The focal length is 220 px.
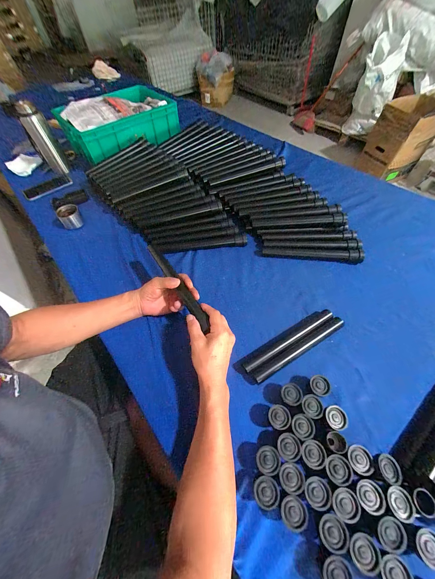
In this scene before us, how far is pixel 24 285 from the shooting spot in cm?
130.4

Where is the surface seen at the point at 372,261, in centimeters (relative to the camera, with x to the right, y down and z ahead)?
(39.2, -7.2, 55.4)

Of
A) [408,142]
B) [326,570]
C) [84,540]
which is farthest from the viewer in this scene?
[408,142]

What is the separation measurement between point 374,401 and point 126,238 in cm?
71.0

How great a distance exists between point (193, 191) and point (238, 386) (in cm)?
56.0

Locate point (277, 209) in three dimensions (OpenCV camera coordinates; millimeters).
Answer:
(172, -227, 621)

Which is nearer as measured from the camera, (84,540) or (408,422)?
(84,540)

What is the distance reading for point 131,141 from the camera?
77.3cm

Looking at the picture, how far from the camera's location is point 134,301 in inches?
18.40

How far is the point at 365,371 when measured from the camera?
0.424 m

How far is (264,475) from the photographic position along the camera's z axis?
320 mm

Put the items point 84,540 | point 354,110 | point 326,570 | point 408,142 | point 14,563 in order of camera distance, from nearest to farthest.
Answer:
point 14,563
point 84,540
point 326,570
point 408,142
point 354,110

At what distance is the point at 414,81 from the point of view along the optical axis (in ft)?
5.947

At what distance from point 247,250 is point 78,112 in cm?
77.0

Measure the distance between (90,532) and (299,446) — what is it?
28.3 cm

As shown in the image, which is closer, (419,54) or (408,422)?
(408,422)

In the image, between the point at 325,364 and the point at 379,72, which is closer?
the point at 325,364

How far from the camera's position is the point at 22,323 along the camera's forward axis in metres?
0.379

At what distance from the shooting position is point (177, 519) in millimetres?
281

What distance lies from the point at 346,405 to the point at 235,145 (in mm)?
816

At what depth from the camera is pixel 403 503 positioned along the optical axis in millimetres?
296

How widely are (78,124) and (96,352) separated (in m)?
0.722

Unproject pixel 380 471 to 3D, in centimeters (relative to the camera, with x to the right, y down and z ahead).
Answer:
(23.4, 26.1, 31.4)
